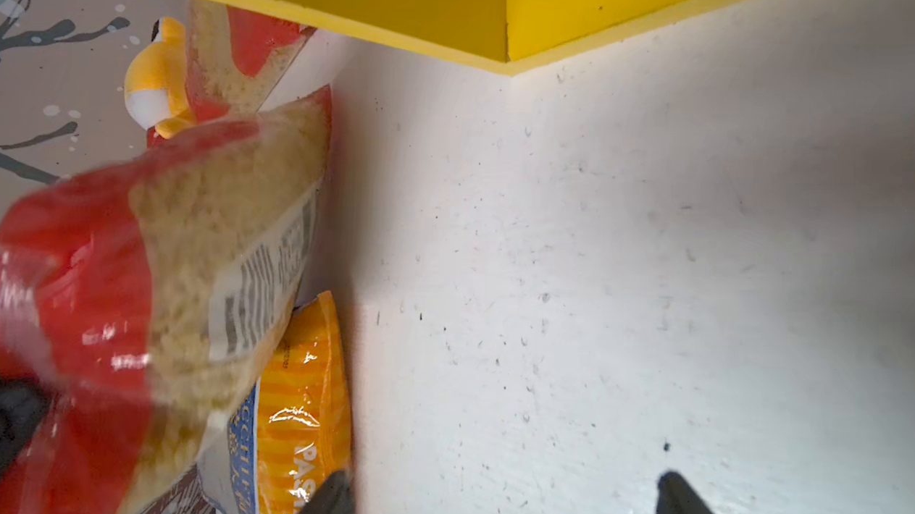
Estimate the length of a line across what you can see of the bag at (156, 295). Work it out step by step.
Actual size ≈ 12.9 cm
Edge pixels: (105, 168), (214, 437)
Apparent size = sqrt((214 - 105)^2 + (437 - 168)^2) = 290 px
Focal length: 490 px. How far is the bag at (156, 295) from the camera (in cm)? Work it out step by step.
Distance from the camera = focal length * actual size / apparent size = 490 * 12.9 / 290 = 21.8 cm
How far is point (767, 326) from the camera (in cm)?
13.2
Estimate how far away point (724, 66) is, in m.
0.140
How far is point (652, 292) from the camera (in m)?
0.157
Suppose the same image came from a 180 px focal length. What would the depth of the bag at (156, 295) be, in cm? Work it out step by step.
Distance from the camera = focal length * actual size / apparent size = 180 * 12.9 / 290 = 8.0 cm
